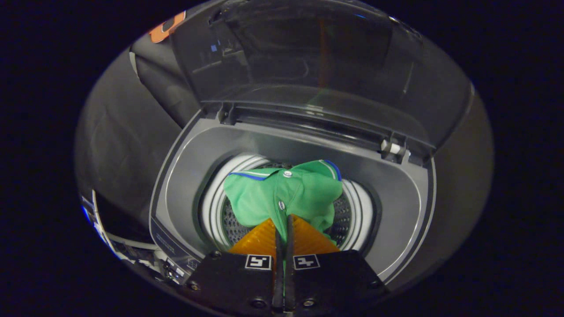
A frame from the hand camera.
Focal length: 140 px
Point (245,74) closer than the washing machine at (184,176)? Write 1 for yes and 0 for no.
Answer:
1
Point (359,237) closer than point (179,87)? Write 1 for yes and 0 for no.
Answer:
1
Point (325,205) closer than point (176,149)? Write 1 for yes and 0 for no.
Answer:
1
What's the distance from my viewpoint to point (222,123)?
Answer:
About 18.7 centimeters.
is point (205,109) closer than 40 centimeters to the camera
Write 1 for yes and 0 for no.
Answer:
1
